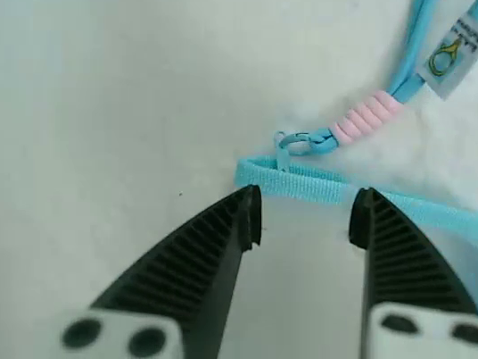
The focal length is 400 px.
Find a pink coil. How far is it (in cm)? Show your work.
Pixel: (363, 120)
Opposite edges: (336, 138), (394, 98)
Apparent span = √((394 - 336)² + (138 - 98)²) = 70 px
Actual span ≈ 3.3 cm
Depth = focal length × actual span / apparent span = 400 × 3.3 / 70 = 18.9 cm
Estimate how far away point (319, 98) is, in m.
0.197
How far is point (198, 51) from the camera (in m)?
0.214
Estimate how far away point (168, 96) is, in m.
0.221
